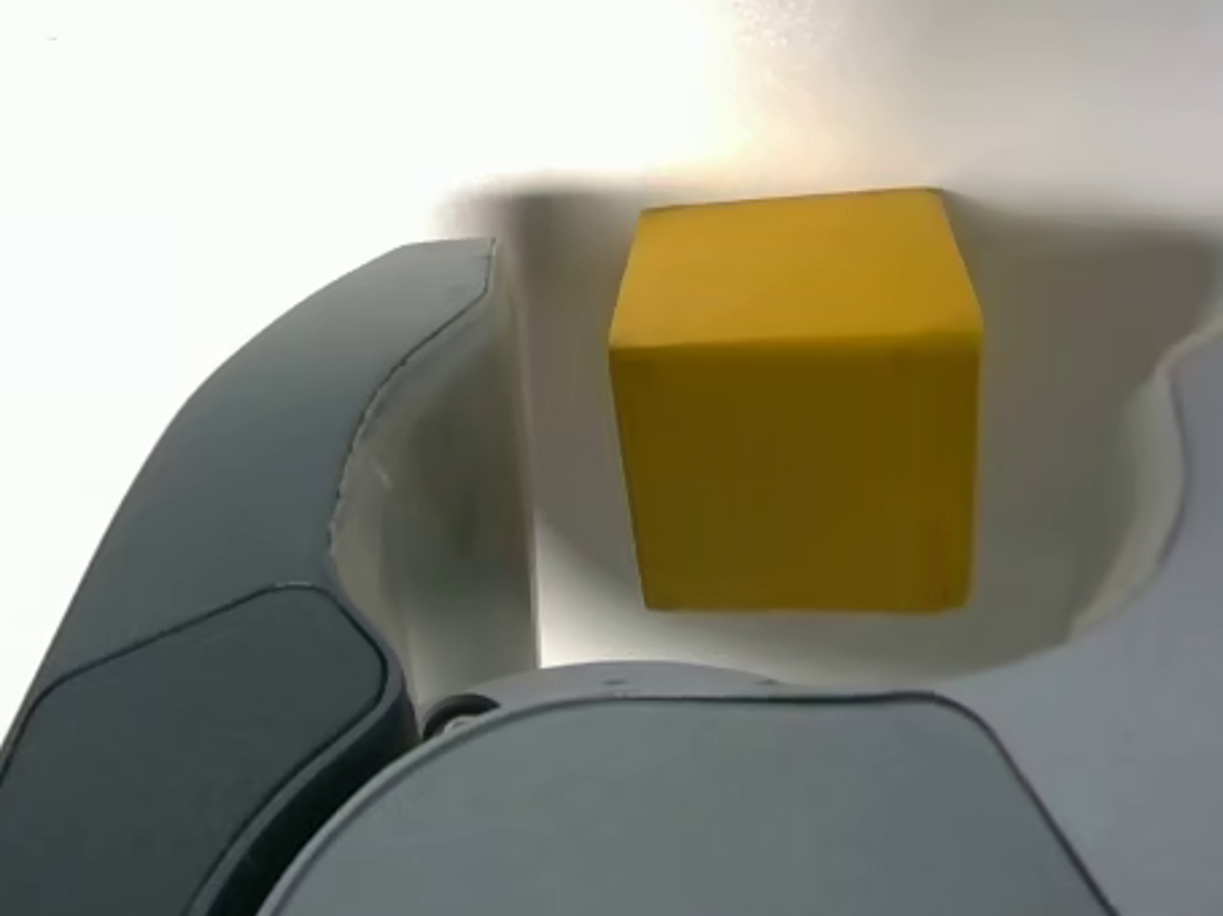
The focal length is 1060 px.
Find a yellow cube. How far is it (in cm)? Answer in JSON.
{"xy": [793, 338], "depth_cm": 11.3}
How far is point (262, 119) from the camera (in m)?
0.16
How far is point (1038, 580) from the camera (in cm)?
16.9
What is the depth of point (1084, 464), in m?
0.16
